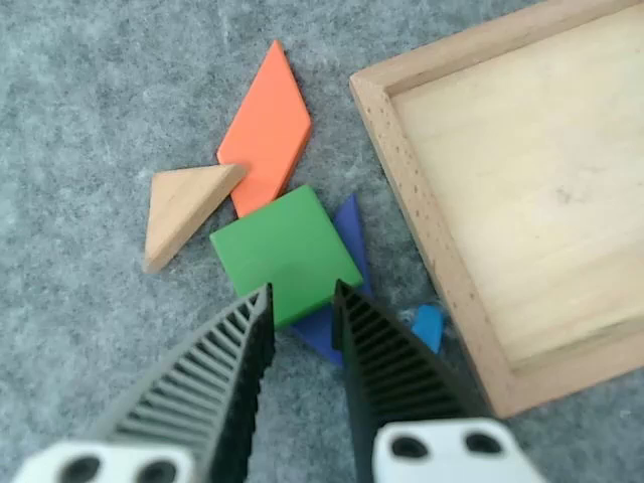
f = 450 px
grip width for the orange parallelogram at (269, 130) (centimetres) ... 2.7
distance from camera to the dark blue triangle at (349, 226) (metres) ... 0.147
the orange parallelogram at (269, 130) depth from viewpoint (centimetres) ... 15.7
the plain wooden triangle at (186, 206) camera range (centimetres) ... 15.3
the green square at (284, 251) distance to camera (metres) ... 0.137
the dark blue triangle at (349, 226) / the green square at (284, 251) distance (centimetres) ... 2.4
